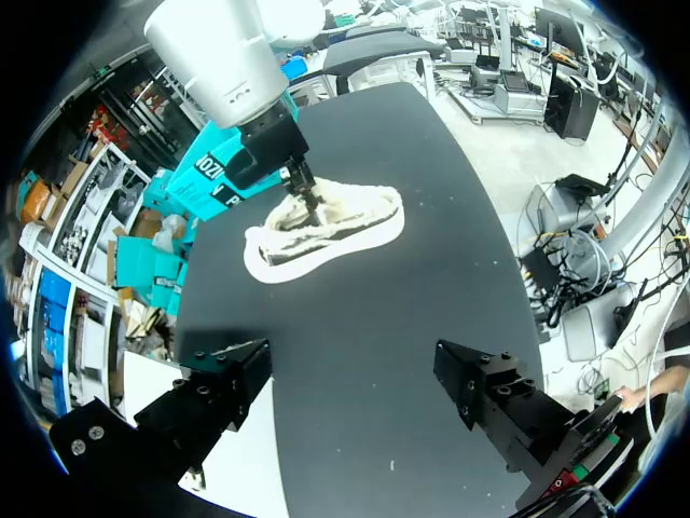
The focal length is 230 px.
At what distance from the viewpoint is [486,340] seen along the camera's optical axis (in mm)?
237

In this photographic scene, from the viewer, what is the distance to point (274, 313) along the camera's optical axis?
1.121 feet

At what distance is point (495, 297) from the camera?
25.4 centimetres

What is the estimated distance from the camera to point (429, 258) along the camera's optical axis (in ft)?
0.99

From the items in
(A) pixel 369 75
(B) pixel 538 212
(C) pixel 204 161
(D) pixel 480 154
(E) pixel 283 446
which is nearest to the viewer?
(E) pixel 283 446

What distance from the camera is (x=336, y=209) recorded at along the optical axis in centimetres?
33.7

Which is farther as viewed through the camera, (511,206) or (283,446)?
(511,206)

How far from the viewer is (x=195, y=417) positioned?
0.138 ft

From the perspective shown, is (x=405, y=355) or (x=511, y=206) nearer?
(x=405, y=355)

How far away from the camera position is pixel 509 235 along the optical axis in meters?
0.90

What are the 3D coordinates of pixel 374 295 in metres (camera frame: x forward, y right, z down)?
(0.306, 0.030, 0.039)

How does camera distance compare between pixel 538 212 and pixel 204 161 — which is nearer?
pixel 204 161

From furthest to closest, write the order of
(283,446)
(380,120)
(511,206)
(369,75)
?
(369,75), (511,206), (380,120), (283,446)

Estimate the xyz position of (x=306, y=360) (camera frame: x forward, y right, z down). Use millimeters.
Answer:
(295, -64, 132)

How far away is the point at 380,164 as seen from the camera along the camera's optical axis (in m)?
0.40

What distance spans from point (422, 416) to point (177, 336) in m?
0.52

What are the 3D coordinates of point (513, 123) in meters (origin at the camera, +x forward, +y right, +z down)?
(1.272, 1.357, -1.200)

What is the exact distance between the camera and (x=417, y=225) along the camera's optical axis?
1.078 feet

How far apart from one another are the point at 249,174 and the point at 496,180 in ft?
4.61

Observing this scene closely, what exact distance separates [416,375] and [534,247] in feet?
3.15

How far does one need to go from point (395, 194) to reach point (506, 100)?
72.57 inches

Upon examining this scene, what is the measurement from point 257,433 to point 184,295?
37.9 centimetres

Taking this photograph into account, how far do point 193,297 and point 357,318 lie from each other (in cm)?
38.9
